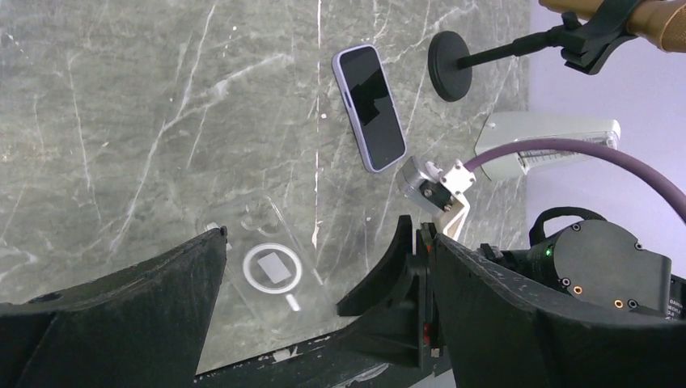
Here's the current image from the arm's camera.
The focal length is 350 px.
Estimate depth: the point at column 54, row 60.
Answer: 0.243 m.
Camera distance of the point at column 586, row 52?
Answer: Looks like 0.396 m.
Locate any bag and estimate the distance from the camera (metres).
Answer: I can't spot any bag.
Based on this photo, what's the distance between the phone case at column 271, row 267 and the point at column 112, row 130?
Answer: 0.188 m
